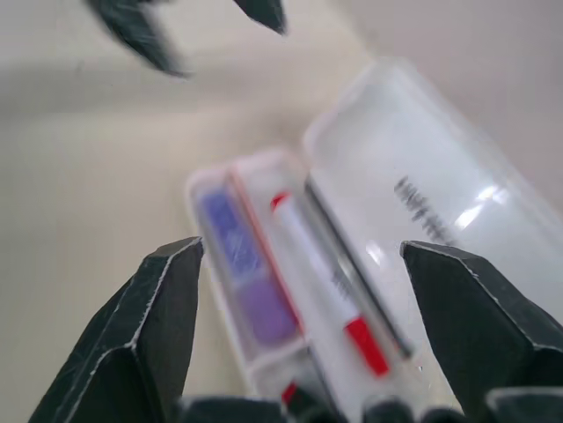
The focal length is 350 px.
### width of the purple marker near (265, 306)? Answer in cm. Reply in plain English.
A gripper closing on the purple marker near (265, 306) needs an opening of about 2.5cm.

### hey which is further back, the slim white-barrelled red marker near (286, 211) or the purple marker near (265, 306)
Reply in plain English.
Depth comparison of the slim white-barrelled red marker near (286, 211) and the purple marker near (265, 306): the farther is the slim white-barrelled red marker.

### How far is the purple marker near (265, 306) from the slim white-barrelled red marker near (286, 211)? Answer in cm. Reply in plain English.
Straight-line distance, the purple marker near (265, 306) to the slim white-barrelled red marker near (286, 211): 7.1cm.

